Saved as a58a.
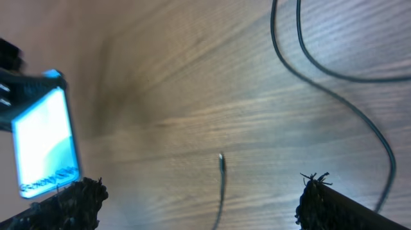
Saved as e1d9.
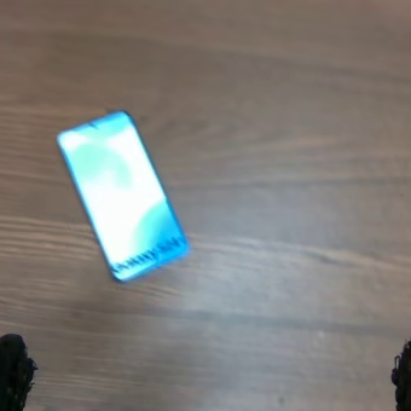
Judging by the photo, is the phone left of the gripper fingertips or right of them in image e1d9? left
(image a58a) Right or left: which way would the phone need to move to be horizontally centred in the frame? right
